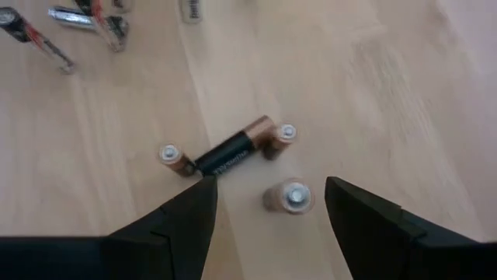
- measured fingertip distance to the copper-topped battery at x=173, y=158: 44mm
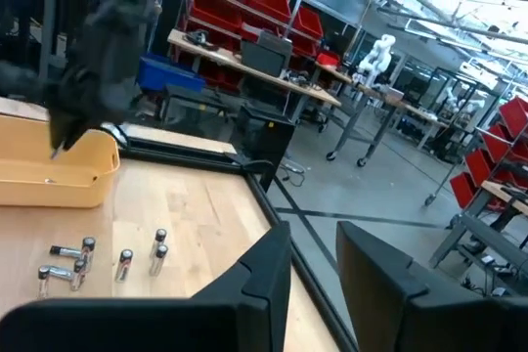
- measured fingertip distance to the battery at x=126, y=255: 354mm
